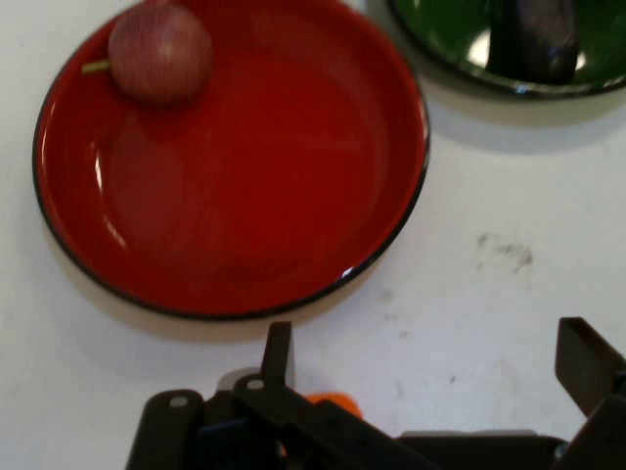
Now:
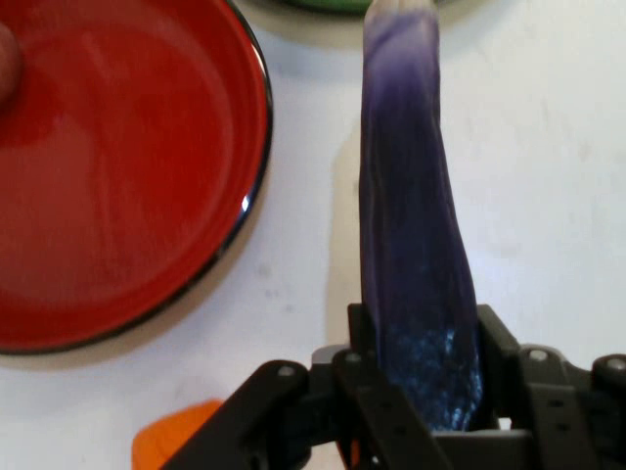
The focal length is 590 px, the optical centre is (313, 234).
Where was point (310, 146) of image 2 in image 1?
[444, 197]
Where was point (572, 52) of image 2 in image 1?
out of view
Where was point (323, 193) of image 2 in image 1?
[450, 240]
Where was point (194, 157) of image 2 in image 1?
[340, 183]
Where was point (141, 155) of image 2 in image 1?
[293, 172]
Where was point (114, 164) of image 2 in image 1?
[268, 174]
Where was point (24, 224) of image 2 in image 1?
[178, 207]
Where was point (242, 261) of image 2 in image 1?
[367, 283]
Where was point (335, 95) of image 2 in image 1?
[473, 160]
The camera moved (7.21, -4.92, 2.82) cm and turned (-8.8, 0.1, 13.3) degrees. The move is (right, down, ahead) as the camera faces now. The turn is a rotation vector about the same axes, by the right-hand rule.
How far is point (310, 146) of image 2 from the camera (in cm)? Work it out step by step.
Match in image 1: (444, 197)
Lens distortion: small
Without the rotation = (444, 197) rotated by (8.8, -0.1, -13.3) degrees = (423, 75)
Disparity in x = 423 − 310 = 113 px
Pixels from centre = 423 − 313 = 110 px
Depth = (focal length × move right − pixels from centre × move ahead) ÷ disparity = (590 × 7.21 − 110 × 2.82) ÷ 113 = (4253.9 − 310.2) ÷ 113 = 3943.7 ÷ 113 = 34.9 cm
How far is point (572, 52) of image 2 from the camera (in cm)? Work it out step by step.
Match in image 1: out of view, so can't triangulate
Estimated depth ≈ 34.7 cm
